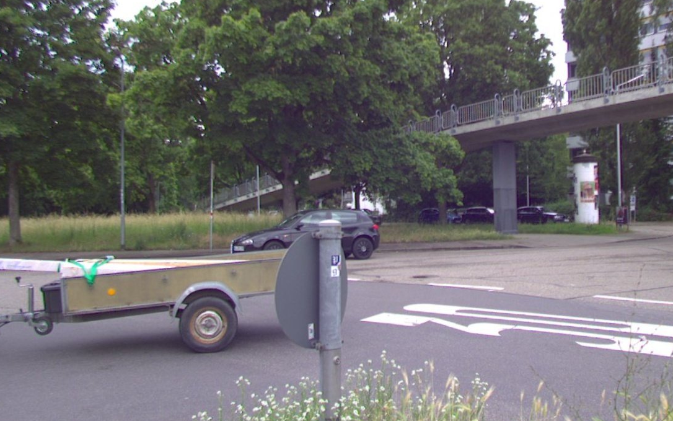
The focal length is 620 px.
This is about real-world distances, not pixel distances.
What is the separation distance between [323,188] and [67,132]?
19580 millimetres

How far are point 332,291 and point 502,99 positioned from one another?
28738 mm

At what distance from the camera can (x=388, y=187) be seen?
24026mm

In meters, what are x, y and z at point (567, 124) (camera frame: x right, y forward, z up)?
(9.87, 25.47, 3.54)

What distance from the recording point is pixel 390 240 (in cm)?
1760

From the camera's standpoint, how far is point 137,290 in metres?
6.47

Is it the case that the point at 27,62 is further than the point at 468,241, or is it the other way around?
the point at 468,241

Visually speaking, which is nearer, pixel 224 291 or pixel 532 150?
pixel 224 291

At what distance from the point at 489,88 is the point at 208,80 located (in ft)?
79.6

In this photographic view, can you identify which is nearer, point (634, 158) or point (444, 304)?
point (444, 304)

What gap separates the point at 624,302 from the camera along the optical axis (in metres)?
8.61

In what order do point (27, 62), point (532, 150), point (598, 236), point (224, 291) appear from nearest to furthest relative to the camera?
point (224, 291)
point (27, 62)
point (598, 236)
point (532, 150)

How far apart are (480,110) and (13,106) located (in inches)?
892

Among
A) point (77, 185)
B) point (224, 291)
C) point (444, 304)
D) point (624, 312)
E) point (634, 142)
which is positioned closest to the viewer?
point (224, 291)

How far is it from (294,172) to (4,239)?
13.0 m

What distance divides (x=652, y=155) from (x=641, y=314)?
157 feet

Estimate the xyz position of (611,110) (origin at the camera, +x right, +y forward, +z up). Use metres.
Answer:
(10.88, 23.43, 3.83)

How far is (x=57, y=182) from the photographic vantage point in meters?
24.9

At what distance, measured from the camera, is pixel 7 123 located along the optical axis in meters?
22.6

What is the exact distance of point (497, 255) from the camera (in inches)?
725

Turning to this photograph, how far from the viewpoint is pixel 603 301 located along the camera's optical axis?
28.9 feet

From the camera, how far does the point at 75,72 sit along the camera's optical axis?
2205cm

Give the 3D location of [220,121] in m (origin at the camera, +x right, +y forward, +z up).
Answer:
(-3.75, 20.84, 2.86)
